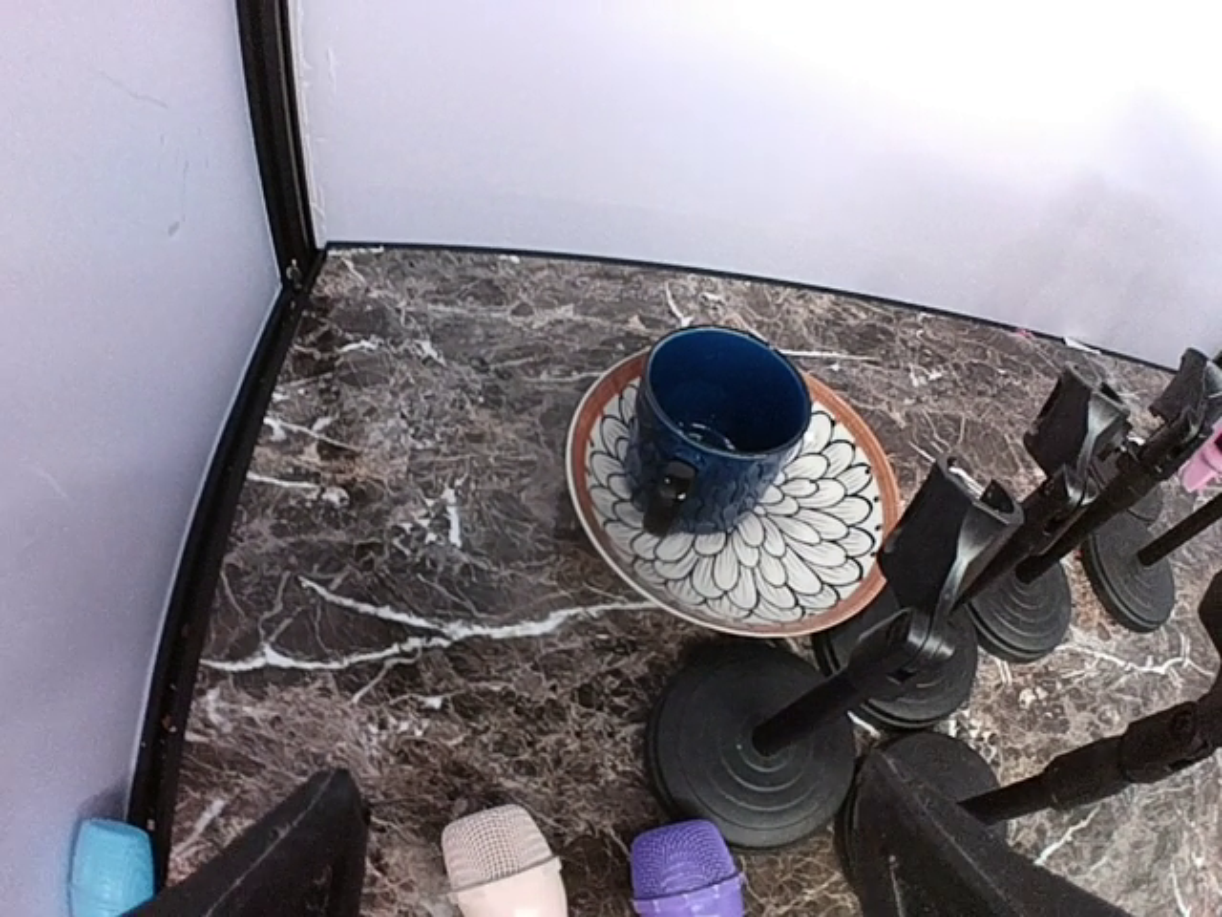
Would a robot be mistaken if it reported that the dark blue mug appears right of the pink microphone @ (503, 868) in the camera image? no
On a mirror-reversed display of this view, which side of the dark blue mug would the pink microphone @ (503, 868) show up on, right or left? right
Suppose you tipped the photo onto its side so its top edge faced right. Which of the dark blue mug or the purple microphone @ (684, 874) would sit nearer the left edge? the purple microphone
